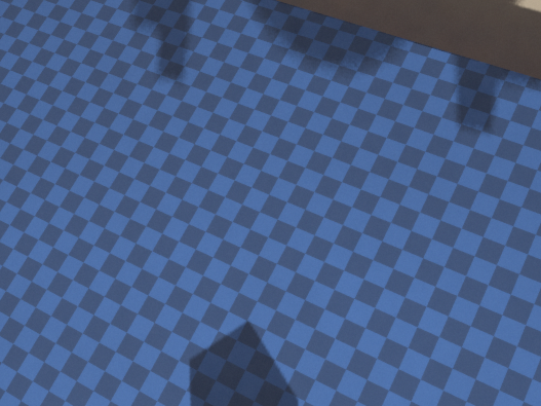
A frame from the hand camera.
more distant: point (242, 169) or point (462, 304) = point (242, 169)
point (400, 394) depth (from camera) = 8.8 inches
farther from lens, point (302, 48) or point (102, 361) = point (302, 48)
